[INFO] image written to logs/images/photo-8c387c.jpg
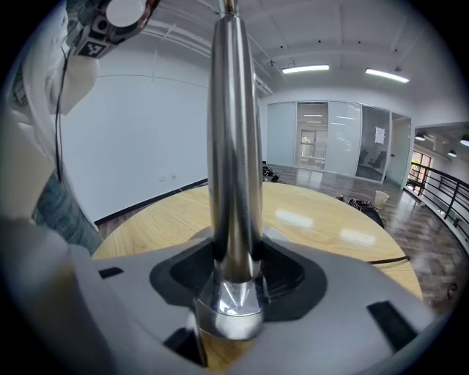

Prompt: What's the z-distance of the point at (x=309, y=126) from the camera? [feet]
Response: 10.3 ft, roughly.

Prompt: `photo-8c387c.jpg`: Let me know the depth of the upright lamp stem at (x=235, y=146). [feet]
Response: Depth: 0.2 ft.

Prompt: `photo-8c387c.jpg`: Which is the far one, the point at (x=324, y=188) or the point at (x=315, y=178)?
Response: The point at (x=315, y=178) lies farther out.

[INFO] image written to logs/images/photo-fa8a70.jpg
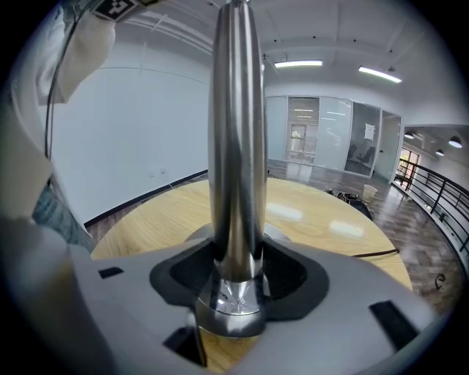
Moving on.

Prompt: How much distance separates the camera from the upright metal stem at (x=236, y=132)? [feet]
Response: I'd say 0.2 ft.

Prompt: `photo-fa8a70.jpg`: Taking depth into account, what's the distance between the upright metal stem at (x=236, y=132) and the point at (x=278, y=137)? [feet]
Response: ~14.7 ft

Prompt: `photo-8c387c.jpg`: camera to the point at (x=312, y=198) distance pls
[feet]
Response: 1.0 ft from the camera.

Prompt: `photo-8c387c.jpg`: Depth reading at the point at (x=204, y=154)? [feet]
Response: Somewhere near 8.0 ft.

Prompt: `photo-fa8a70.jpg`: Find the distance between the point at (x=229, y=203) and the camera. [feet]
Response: 0.2 ft from the camera.

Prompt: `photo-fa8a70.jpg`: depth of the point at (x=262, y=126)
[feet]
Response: About 0.2 ft.

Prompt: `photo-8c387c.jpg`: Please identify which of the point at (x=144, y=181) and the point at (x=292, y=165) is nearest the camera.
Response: The point at (x=144, y=181) is closer.

